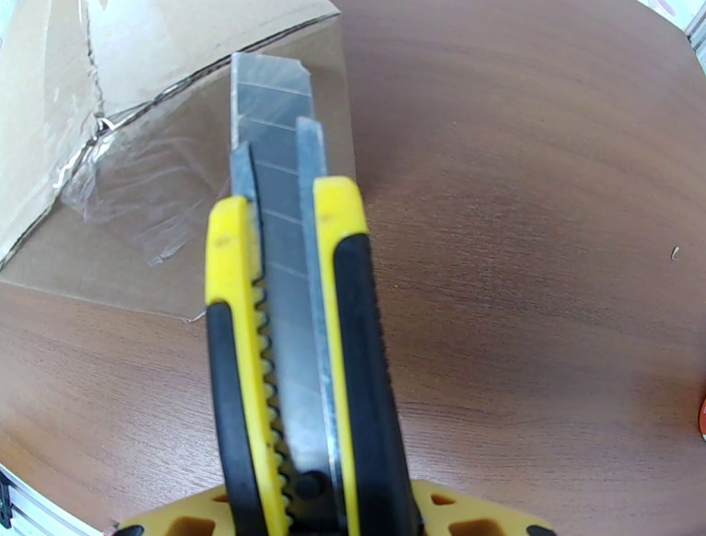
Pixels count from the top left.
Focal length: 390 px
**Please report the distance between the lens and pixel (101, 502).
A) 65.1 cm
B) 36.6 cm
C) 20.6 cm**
C) 20.6 cm

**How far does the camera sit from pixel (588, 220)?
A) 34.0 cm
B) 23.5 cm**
B) 23.5 cm

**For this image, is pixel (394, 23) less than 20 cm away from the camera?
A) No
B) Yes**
A) No

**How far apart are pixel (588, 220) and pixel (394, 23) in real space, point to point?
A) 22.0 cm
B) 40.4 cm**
A) 22.0 cm

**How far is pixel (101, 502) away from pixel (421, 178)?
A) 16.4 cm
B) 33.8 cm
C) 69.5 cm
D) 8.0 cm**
B) 33.8 cm

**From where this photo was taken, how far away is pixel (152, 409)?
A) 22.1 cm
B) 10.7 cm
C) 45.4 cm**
A) 22.1 cm

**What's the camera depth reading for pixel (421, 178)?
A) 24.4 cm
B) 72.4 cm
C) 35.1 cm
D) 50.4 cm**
A) 24.4 cm

